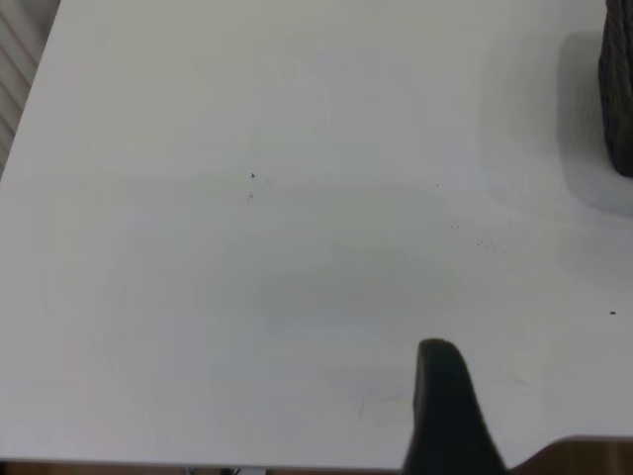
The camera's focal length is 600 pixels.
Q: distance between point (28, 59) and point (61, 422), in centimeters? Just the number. 45.6
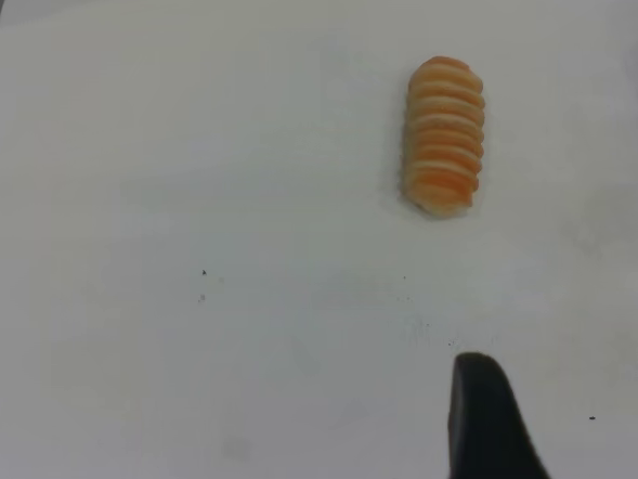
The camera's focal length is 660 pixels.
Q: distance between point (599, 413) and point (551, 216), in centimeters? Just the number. 16.1
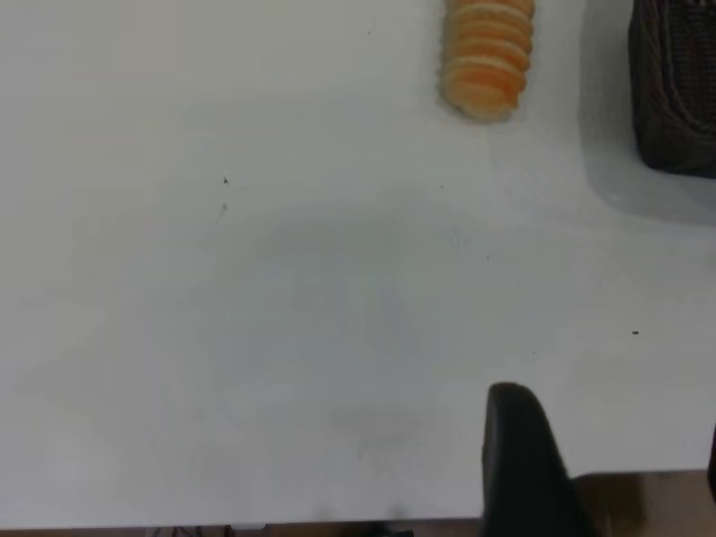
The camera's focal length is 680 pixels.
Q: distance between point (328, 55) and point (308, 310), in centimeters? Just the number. 20.7
